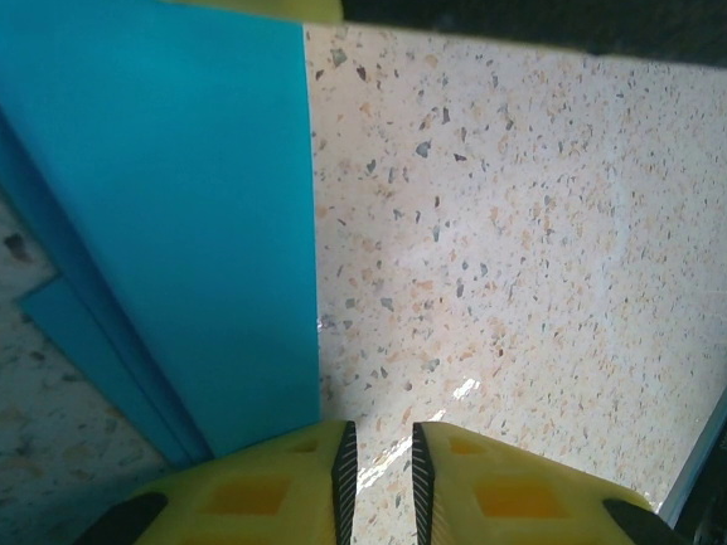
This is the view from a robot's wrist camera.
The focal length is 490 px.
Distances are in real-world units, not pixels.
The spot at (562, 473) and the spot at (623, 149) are 0.135 m apart.
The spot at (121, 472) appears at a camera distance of 0.071 m.
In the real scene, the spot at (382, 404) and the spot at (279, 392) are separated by 0.027 m, point to point.
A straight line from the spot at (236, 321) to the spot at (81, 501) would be 0.032 m long.
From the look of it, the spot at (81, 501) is 0.068 m from the camera.
